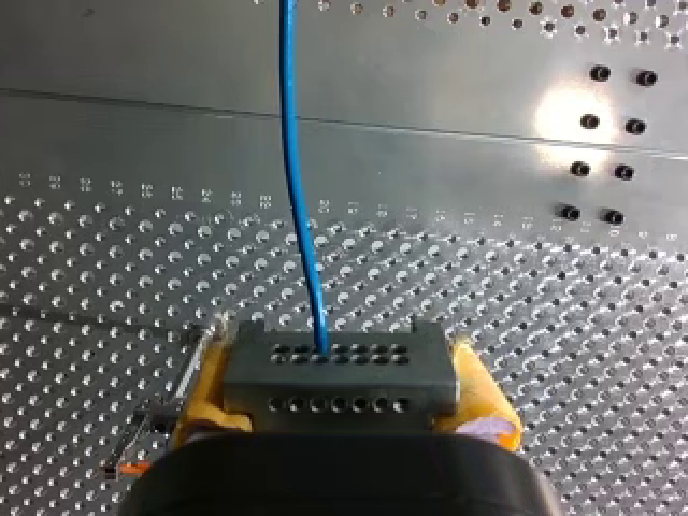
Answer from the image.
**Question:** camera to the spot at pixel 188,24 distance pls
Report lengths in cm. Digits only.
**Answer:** 40.5

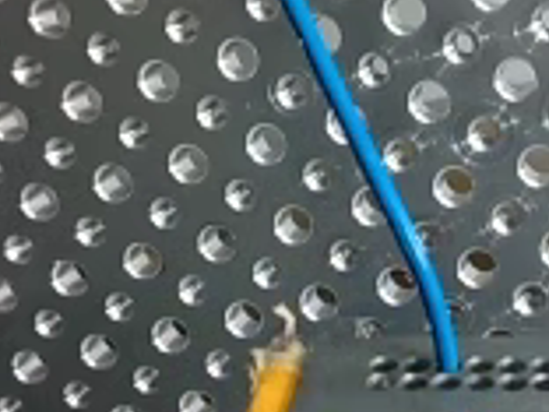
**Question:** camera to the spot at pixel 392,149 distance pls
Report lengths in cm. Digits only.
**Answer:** 24.1

